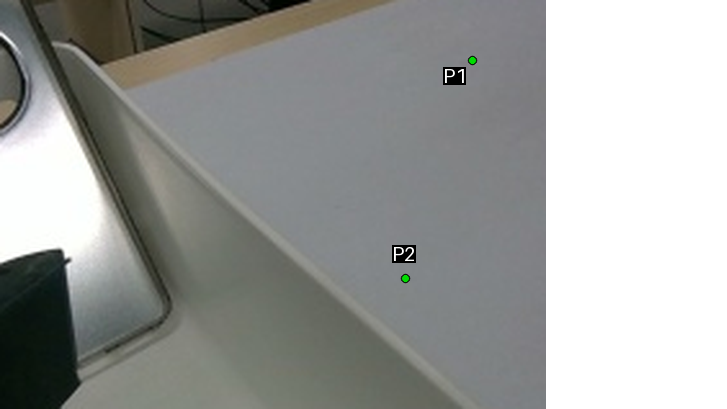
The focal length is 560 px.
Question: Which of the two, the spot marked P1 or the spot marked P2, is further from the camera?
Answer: It's the spot marked P1.

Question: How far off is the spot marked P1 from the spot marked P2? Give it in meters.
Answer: Roughly 0.259 m in a straight line.

